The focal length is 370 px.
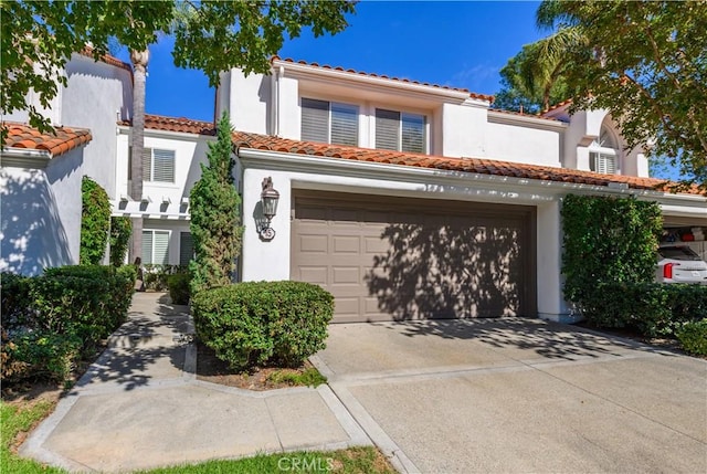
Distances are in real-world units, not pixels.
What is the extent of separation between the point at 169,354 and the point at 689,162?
34.7 feet

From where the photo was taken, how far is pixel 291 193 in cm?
769

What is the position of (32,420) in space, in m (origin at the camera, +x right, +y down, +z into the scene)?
(-3.17, 1.81, 3.70)

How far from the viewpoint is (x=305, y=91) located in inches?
410

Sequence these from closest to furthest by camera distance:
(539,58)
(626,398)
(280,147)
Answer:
(626,398) → (280,147) → (539,58)

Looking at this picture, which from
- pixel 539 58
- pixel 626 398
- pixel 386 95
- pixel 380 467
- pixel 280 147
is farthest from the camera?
pixel 539 58

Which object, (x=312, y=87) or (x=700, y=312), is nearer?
(x=700, y=312)

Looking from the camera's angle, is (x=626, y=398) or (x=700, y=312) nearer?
(x=626, y=398)

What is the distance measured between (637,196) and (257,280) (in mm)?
9547

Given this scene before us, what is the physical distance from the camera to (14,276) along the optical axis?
17.3 ft

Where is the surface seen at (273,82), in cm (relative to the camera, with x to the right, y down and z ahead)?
(-217, -418, 1013)

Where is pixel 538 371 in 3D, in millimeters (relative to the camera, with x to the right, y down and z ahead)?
(2746, 2000, 5562)

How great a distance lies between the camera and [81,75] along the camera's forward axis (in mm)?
12570

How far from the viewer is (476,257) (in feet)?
30.5

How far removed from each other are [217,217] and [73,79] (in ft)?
31.4

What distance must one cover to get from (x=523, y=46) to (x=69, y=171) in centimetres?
2121

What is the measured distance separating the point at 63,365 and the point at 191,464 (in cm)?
255

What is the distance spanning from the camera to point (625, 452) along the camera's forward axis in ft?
11.5

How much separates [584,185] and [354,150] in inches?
226

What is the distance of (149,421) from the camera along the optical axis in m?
3.76

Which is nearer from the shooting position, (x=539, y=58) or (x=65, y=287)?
(x=65, y=287)

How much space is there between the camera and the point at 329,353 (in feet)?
20.2

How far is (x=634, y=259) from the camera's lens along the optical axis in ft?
29.7
